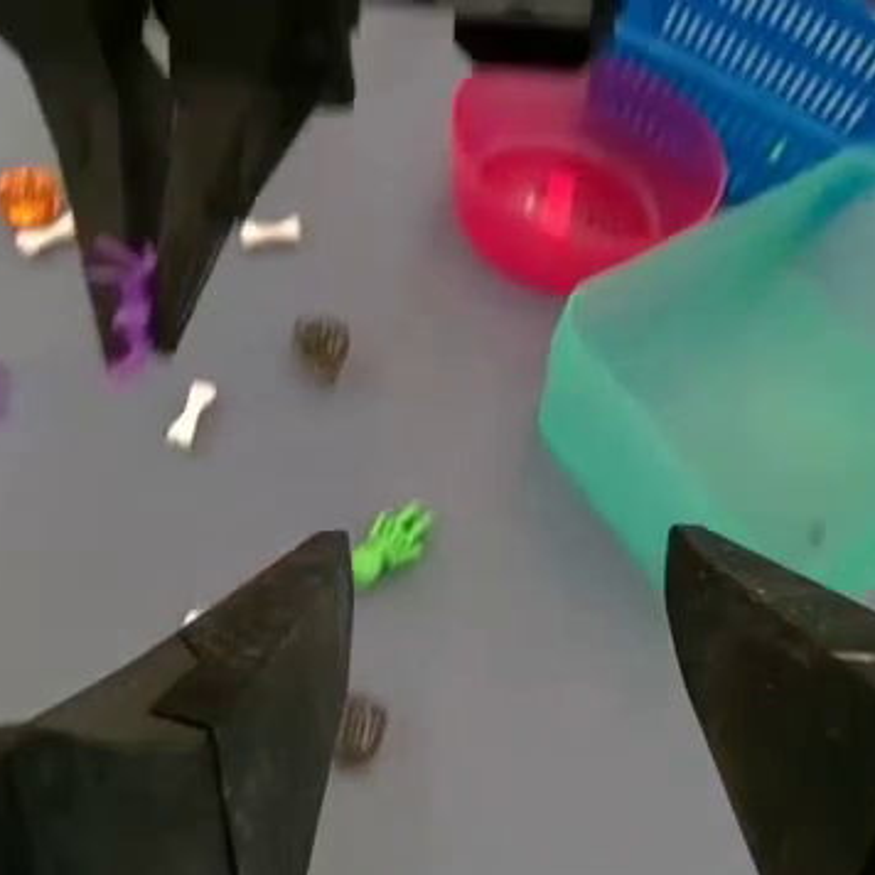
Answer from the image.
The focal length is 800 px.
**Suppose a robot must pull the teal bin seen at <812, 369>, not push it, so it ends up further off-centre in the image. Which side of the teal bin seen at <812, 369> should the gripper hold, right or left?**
right

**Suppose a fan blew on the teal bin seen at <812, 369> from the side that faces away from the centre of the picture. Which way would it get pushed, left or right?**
left

